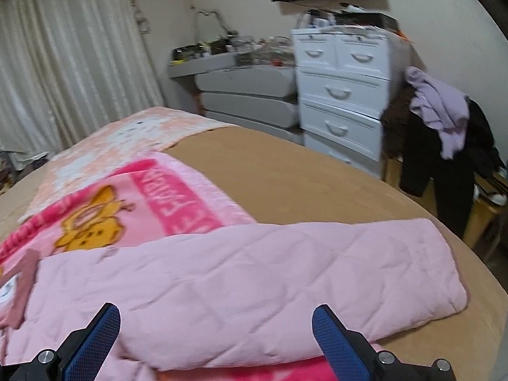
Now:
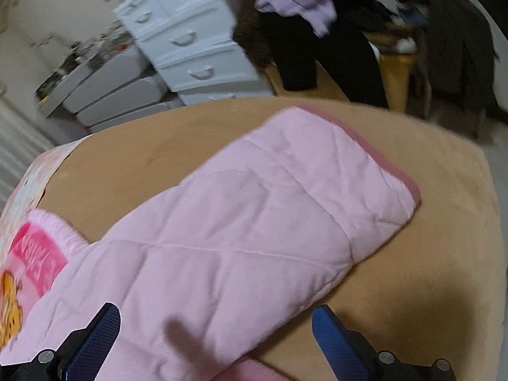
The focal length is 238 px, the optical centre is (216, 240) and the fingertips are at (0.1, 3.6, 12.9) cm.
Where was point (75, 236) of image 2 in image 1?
[238, 207]
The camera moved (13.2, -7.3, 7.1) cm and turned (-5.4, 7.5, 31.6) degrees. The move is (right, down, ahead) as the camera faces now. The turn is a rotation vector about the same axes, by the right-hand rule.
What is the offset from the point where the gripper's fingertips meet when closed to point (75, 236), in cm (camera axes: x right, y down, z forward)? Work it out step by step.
Match in image 1: (238, 207)
Lens distortion: too large to triangulate
Estimated depth ≈ 26.7 cm
Right of the camera ≈ -18.0 cm
Down from the camera ≈ -0.5 cm
From the fingertips = (right, down, depth) - fingertips = (-18.0, -0.5, 26.7) - (0.1, 3.6, 12.9) = (-18.1, -4.1, 13.8) cm
Would the fingertips close on that exact spot? no
